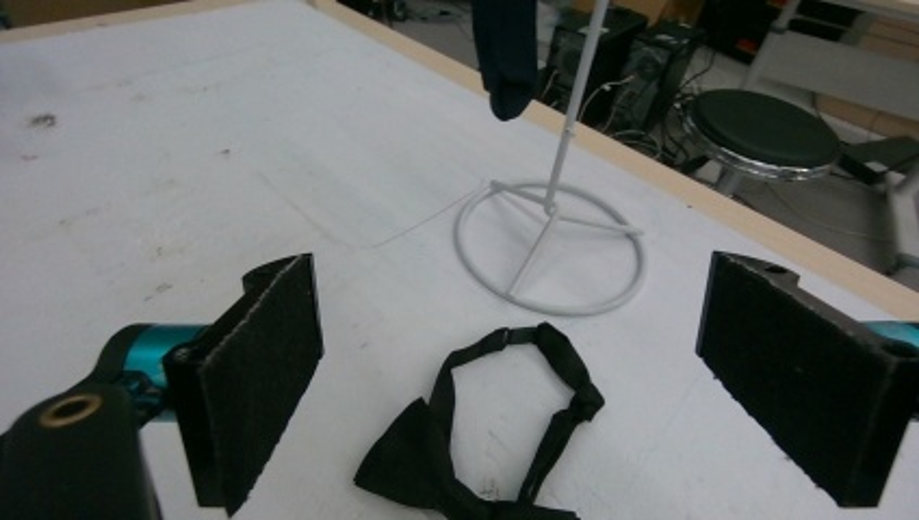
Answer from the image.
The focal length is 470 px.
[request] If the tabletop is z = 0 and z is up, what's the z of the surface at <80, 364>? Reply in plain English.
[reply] It's 0.000 m up.
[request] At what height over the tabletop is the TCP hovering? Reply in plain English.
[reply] The tips are 0.143 m up.
